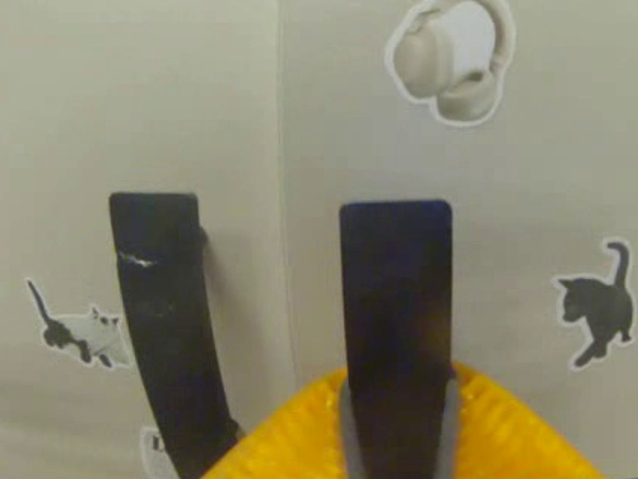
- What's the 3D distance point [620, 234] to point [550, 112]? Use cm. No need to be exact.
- 5 cm
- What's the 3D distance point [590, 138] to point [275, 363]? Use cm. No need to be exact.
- 14 cm
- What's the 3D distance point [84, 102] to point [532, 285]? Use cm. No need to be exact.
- 17 cm
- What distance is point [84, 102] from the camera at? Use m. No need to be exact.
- 0.15 m
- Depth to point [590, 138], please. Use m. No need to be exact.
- 0.13 m
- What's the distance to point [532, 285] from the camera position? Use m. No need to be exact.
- 0.15 m
